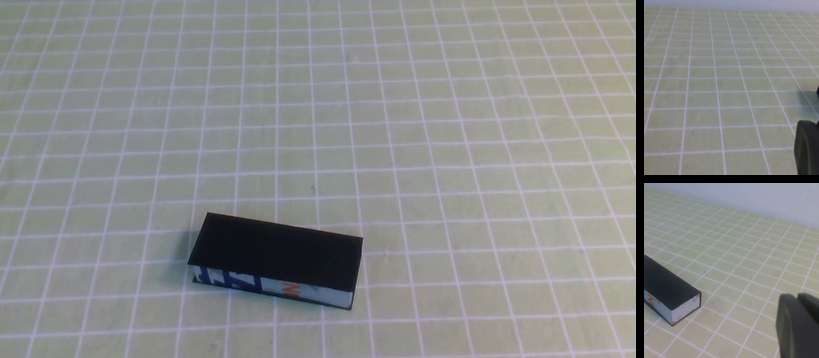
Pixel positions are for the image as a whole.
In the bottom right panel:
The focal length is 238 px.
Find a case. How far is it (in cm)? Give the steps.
Position in the image: (654, 281)
Opposite edges: (645, 302), (671, 271)
Apparent span = sqrt((671 - 645)^2 + (302 - 271)^2) = 40 px
Actual span ≈ 7.6 cm
Depth = focal length * actual span / apparent span = 238 * 7.6 / 40 = 45.2 cm
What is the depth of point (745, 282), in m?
0.520
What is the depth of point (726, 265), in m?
0.578
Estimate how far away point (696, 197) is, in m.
0.936
